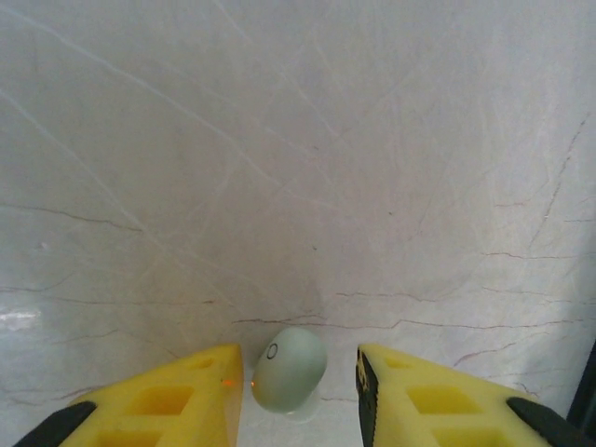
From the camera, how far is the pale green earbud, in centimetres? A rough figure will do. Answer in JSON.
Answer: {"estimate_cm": 9}
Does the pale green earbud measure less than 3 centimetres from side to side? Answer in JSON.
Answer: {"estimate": true}
